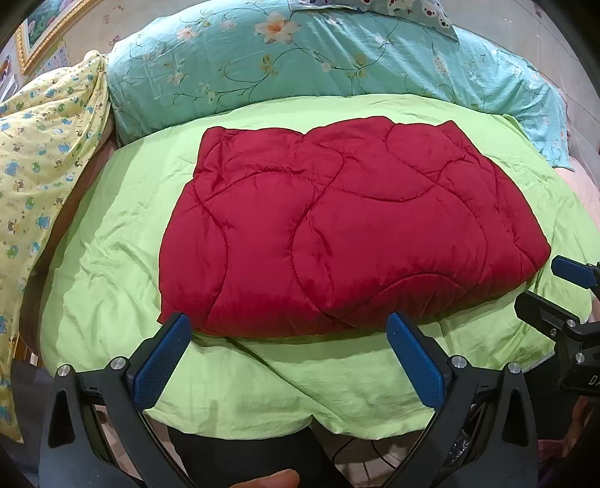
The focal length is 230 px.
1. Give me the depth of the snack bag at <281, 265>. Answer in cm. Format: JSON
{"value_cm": null}
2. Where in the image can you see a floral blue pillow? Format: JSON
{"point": [300, 68]}
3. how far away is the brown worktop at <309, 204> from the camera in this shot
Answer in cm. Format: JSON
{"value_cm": null}
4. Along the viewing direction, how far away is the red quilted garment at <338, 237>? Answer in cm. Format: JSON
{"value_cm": 19.5}
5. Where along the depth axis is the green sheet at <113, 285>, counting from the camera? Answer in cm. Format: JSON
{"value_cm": 28.0}
